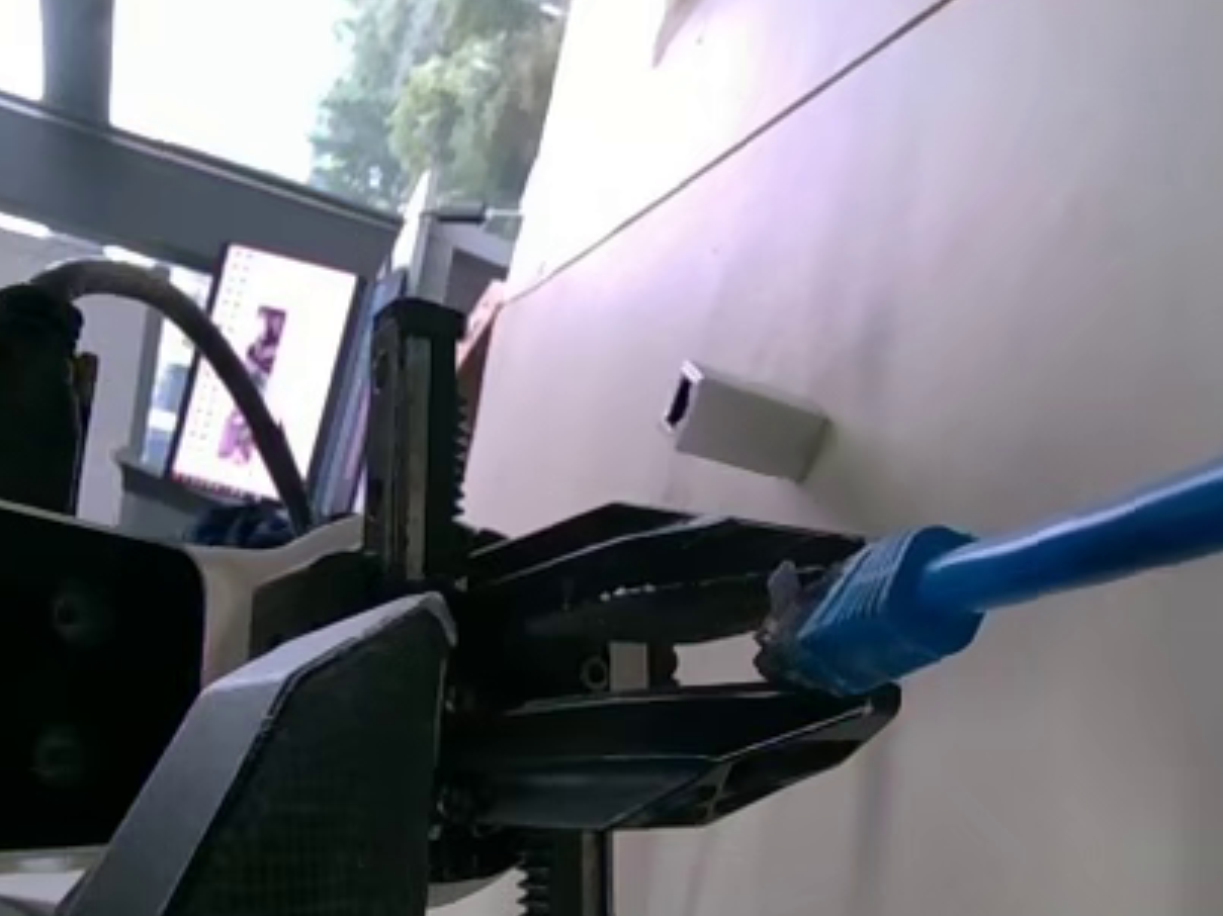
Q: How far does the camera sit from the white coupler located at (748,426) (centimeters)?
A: 29.9 centimeters
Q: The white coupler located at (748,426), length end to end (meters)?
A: 0.040 meters
